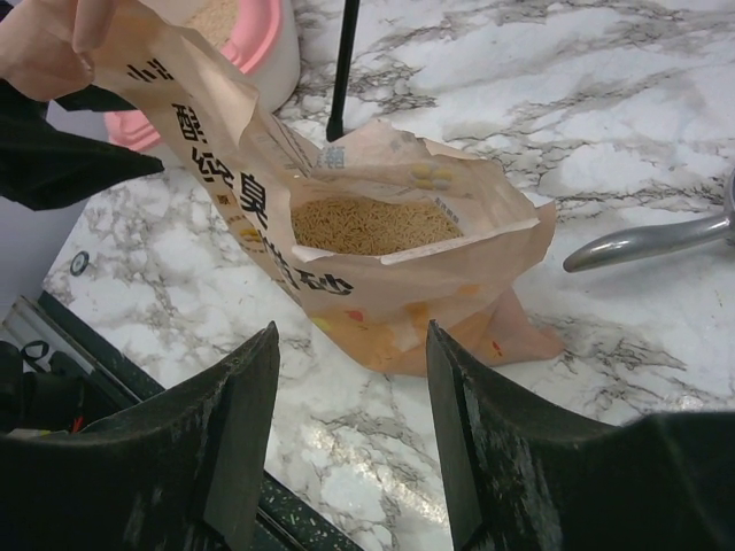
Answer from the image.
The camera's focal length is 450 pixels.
Please report the distance between the lens and the grey metal handle at pixel column 643, row 241.
1) 0.269 m
2) 0.424 m
1
Pixel column 551, row 367 — depth?
1) 0.174 m
2) 0.312 m
3) 0.559 m
2
Give me the range from the camera to pixel column 563, row 293.
1) 0.647 m
2) 0.325 m
2
What distance is there between pixel column 551, row 367 and the grey metal handle at pixel column 643, row 241?
1) 0.102 m
2) 0.049 m
1
how far away is pixel column 71, row 138 from the camera in this shot
1) 0.363 m
2) 0.252 m
2
Which lies at the greater depth: pixel column 281, row 436 or pixel column 240, row 356?
1) pixel column 240, row 356
2) pixel column 281, row 436
2
camera to pixel column 138, row 522 distance pls
1) 0.018 m
2) 0.062 m
3) 0.033 m
2
